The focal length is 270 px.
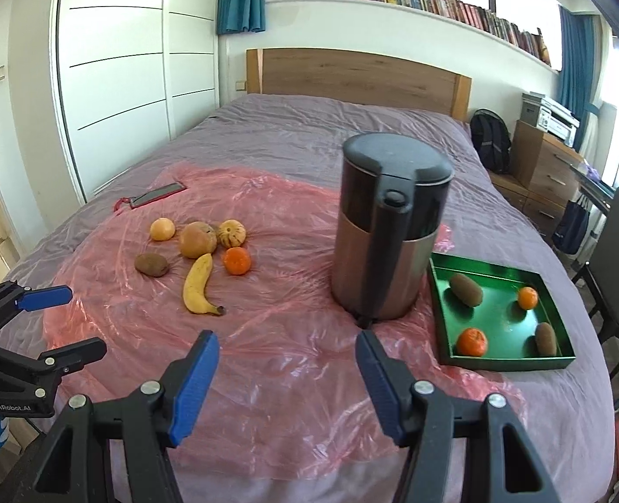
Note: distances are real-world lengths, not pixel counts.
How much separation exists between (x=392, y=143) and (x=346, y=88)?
1.612m

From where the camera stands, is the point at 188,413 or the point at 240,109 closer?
the point at 188,413

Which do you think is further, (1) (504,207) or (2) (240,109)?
(2) (240,109)

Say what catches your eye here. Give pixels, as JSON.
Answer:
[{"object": "green tray", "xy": [509, 362]}]

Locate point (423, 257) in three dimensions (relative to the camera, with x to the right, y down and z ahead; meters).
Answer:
(0.144, 0.006, 0.317)

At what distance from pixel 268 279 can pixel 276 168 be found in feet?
1.463

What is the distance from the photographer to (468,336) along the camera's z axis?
306 millimetres

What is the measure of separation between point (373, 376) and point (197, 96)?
198.6 cm

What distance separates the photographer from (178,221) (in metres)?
0.529

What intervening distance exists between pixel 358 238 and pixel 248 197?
35.8 centimetres

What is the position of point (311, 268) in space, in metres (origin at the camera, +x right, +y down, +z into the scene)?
(0.003, 0.029, 0.449)

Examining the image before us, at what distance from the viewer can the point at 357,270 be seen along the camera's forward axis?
34.5 centimetres

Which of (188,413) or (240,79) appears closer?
(188,413)

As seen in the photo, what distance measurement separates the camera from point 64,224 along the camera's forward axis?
513 mm

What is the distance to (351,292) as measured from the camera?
373 mm

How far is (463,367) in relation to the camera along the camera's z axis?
0.289 m

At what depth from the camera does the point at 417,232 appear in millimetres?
281

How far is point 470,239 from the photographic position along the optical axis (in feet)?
1.783
